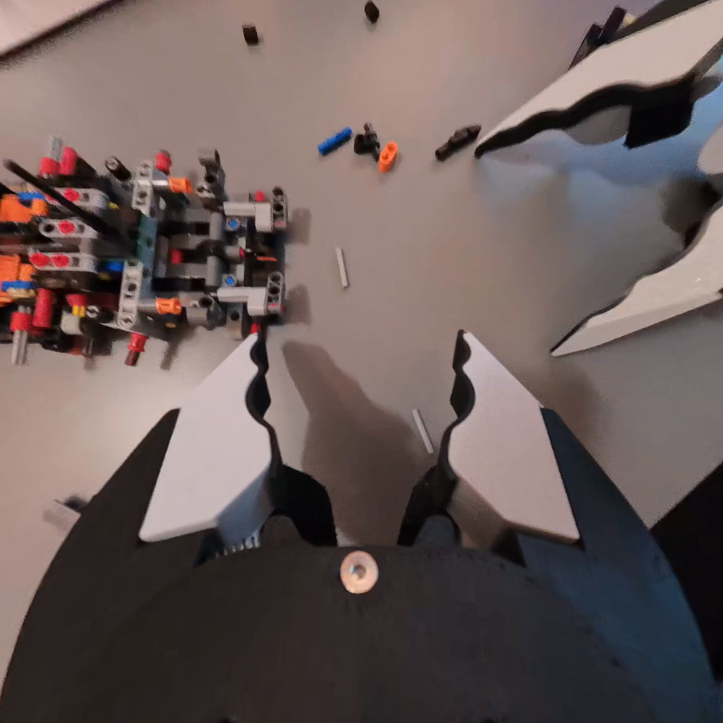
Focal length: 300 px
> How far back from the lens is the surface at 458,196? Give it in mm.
187
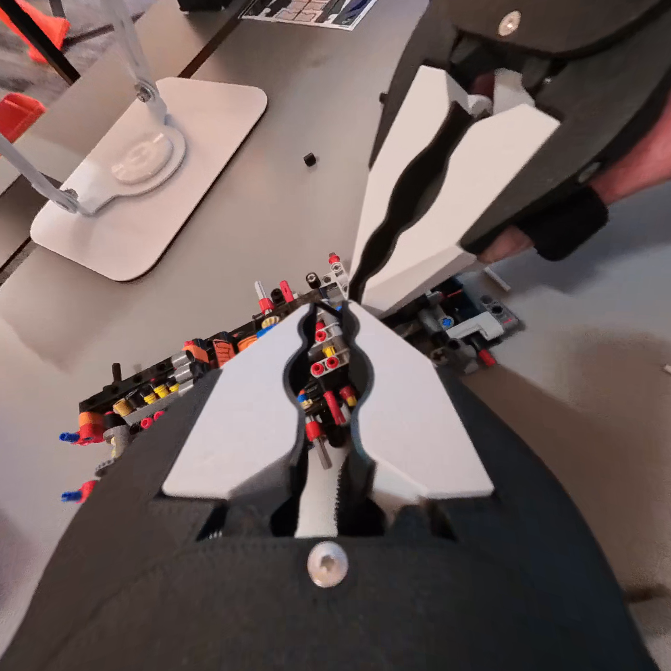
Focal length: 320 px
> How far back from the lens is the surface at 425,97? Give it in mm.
122
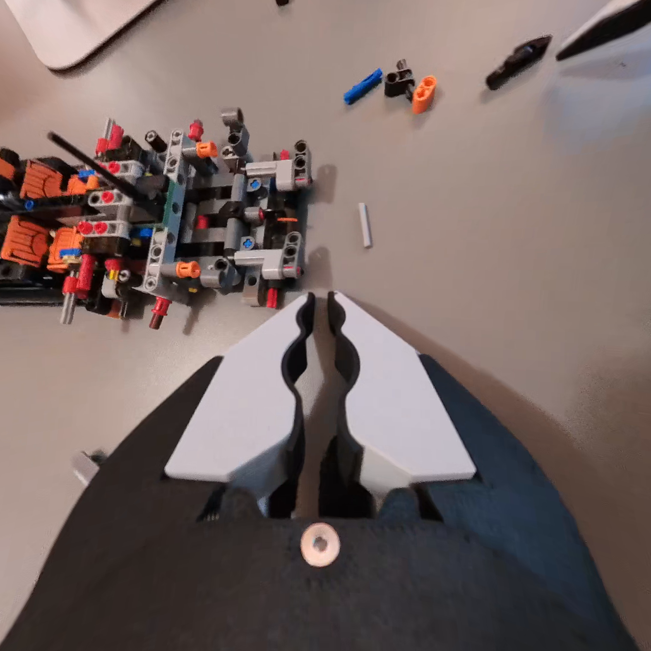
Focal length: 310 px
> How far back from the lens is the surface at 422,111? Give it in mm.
166
